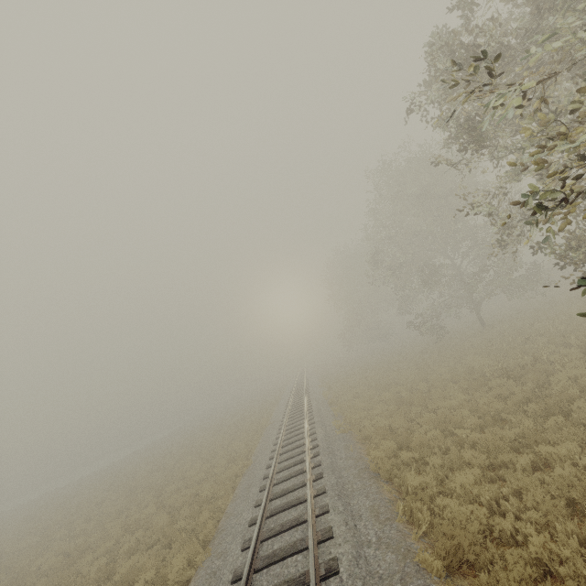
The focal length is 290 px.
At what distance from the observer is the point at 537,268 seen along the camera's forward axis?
82.5 feet

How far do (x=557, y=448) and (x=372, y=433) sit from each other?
7114mm

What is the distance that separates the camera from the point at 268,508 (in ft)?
30.6

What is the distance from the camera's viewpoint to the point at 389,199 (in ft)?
78.6

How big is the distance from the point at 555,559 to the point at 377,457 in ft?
17.0

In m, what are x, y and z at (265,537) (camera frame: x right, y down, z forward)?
(-0.71, 6.43, 7.71)

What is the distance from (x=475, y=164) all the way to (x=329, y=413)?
24.6 metres

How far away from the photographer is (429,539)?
617 centimetres

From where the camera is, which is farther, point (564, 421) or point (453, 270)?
point (453, 270)

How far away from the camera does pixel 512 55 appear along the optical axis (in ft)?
24.0

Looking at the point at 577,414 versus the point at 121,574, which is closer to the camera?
the point at 577,414

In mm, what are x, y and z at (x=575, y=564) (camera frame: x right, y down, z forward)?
(4353, 4184, 4516)

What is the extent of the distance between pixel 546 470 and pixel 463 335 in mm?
21621

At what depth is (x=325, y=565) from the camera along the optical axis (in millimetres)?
5875

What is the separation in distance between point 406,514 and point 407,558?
159 cm

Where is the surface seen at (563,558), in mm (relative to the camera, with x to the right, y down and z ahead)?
(4228, 4156, 4578)

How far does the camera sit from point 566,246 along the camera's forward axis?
26.9ft

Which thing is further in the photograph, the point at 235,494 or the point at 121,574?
the point at 235,494

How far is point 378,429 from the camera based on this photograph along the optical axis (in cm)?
1213

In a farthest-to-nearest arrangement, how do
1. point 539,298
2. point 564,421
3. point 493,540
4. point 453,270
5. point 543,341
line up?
point 539,298 → point 453,270 → point 543,341 → point 564,421 → point 493,540

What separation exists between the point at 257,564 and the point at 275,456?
22.2ft

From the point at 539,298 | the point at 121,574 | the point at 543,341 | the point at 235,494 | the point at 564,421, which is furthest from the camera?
the point at 539,298

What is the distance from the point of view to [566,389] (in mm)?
9453
